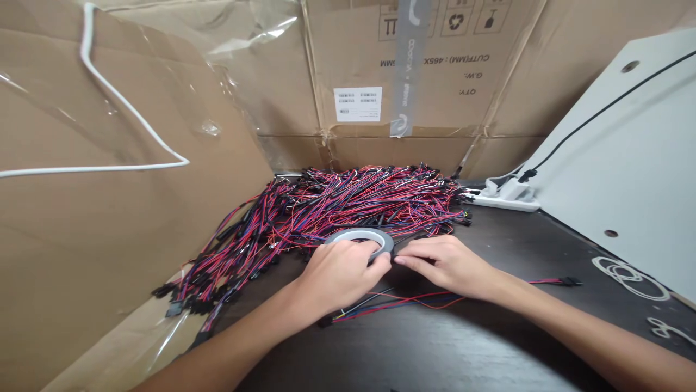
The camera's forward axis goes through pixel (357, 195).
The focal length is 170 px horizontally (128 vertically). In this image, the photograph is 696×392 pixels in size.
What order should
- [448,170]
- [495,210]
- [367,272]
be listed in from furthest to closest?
[448,170], [495,210], [367,272]

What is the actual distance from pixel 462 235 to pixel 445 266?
0.18 meters

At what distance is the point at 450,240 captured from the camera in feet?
0.64

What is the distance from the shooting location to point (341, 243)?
0.20 m

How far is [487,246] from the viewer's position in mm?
304

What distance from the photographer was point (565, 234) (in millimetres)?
326

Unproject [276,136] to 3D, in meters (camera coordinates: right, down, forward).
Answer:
(-0.220, -0.211, 0.464)

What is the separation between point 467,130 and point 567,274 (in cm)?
36.9

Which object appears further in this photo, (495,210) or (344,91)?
(495,210)

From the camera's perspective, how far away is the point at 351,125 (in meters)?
0.40

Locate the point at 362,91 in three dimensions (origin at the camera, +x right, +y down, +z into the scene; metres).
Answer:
(0.010, -0.284, 0.352)

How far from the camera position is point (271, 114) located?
16.38 inches

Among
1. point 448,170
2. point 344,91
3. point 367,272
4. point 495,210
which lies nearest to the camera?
point 367,272

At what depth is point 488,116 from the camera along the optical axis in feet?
1.16

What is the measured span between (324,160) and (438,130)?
12.31 inches

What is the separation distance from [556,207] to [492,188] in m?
0.13

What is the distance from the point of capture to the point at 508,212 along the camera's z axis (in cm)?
38.8

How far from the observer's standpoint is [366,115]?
0.38m

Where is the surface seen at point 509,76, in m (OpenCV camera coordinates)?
(0.270, -0.281, 0.304)

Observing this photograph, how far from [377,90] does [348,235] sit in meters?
0.38

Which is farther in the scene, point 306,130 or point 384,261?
point 306,130

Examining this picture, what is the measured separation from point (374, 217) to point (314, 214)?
12.0 cm

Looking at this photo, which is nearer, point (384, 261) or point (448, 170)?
point (384, 261)
